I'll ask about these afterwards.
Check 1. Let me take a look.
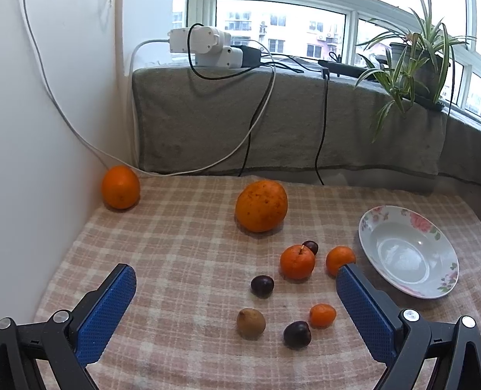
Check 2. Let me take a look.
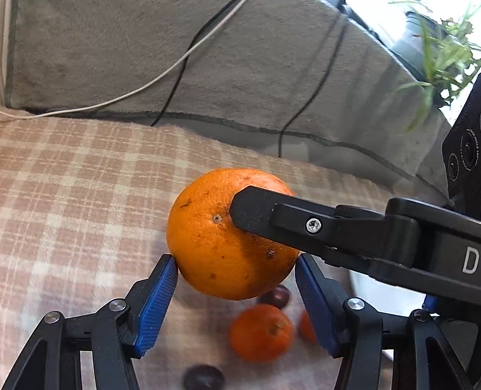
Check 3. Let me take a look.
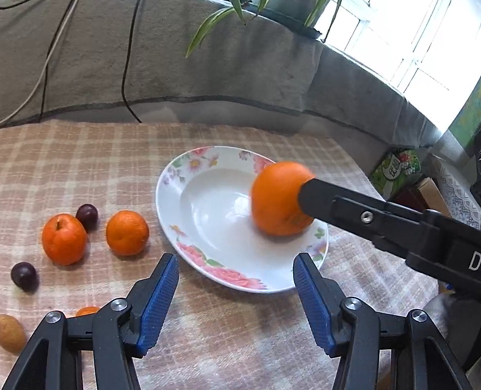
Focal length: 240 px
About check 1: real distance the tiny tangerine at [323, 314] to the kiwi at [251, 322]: 7.2 centimeters
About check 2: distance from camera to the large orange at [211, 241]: 10.3 centimeters
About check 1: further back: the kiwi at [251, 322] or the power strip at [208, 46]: The power strip
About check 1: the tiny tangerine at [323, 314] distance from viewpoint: 20.4 centimeters
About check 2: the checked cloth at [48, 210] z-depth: 13.6 centimeters
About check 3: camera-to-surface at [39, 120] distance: 24.3 centimeters
